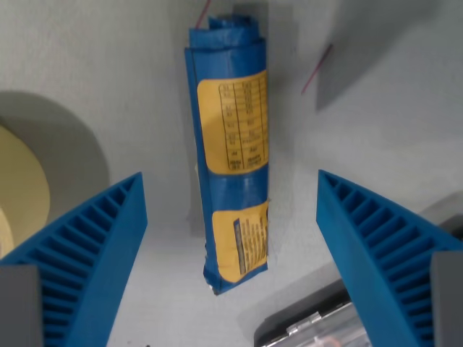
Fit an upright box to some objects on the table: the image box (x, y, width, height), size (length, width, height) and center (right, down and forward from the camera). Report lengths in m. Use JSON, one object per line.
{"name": "blue rolled wrapper", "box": [185, 15, 83, 279], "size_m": [0.149, 0.038, 0.031], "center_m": [0.000, -0.005, 0.235]}

